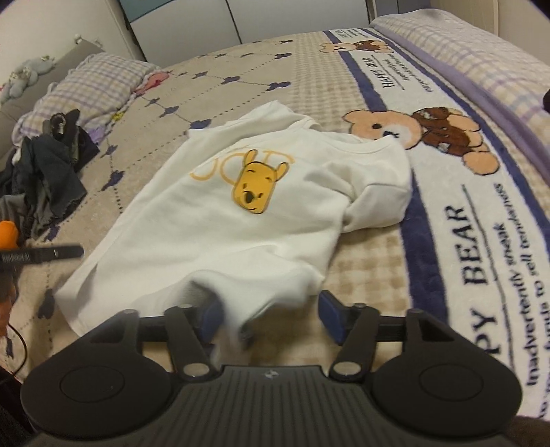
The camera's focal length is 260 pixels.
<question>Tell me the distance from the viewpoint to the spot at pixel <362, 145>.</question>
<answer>Approximately 9.7 inches.</answer>
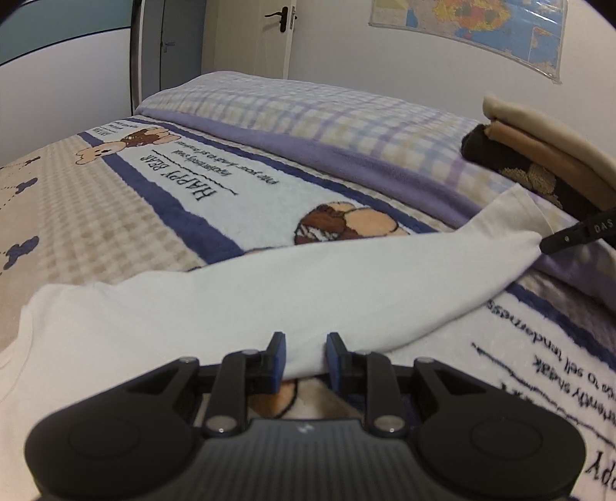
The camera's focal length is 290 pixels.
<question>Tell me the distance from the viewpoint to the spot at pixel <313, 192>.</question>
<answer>Approximately 13.1 inches.</answer>
